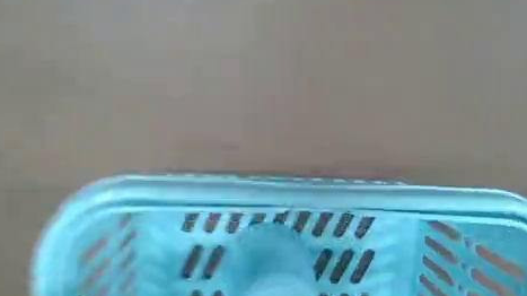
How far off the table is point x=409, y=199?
151 millimetres
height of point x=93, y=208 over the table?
156 millimetres
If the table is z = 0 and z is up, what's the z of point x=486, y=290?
100 millimetres
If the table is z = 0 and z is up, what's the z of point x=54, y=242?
156 millimetres
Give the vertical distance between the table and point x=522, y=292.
136 millimetres
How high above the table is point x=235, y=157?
0 millimetres
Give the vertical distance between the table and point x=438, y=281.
42 millimetres
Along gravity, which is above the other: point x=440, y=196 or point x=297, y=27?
point x=440, y=196
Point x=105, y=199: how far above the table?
155 millimetres
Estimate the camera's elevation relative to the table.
356 millimetres
